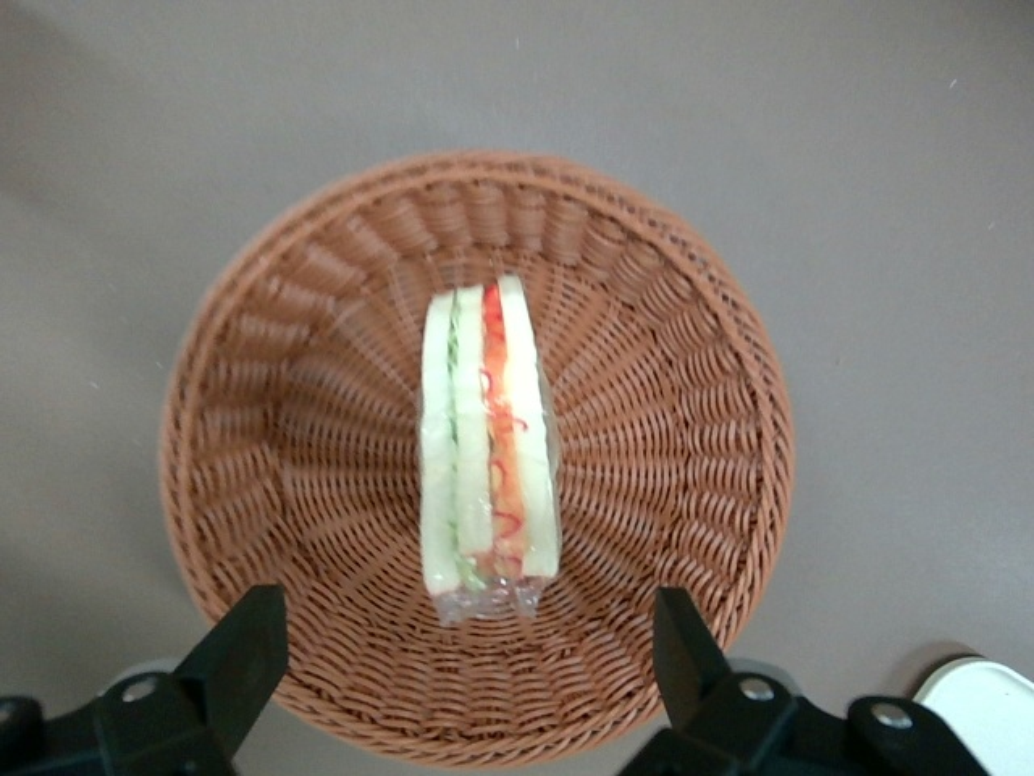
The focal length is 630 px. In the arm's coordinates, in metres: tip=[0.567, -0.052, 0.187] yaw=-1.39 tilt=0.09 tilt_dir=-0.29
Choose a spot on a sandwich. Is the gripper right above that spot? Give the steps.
Sandwich: pixel (490, 453)
Spot straight below the gripper: (479, 533)
Error right in the picture ≈ 0.004 m
Error up in the picture ≈ 0.025 m
Picture right, in the arm's axes = (cos(yaw), sin(yaw)) = (cos(-1.39), sin(-1.39)) = (0.180, -0.984)
Picture up, in the arm's axes = (-sin(yaw), cos(yaw)) = (0.984, 0.180)
Move = error right × picture right + error up × picture up = 0.004 × (0.180, -0.984) + 0.025 × (0.984, 0.180) = (0.025, 0.001) m
Goal = tip + move = (0.567, -0.052) + (0.025, 0.001) = (0.592, -0.051) m
Length of the move = √(0.025² + 0.001²) = 0.025 m
Lined up (within 0.02 m)? 0.025 ≥ 0.02, so no
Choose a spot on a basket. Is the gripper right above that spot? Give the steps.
Basket: pixel (680, 487)
Spot straight below the gripper: (479, 533)
Error right in the picture ≈ 0.106 m
Error up in the picture ≈ -0.011 m (measured in the arm's xy plane; from this camera angle, the point appears above the landing spot)
Picture right, in the arm's axes = (cos(yaw), sin(yaw)) = (cos(-1.39), sin(-1.39)) = (0.180, -0.984)
Picture up, in the arm's axes = (-sin(yaw), cos(yaw)) = (0.984, 0.180)
Move = error right × picture right + error up × picture up = 0.106 × (0.180, -0.984) + (-0.011) × (0.984, 0.180) = (0.008, -0.106) m
Goal = tip + move = (0.567, -0.052) + (0.008, -0.106) = (0.575, -0.158) m
Length of the move = √(0.008² + (-0.106)²) = 0.106 m
Lined up (within 0.02 m)? 0.106 ≥ 0.02, so no
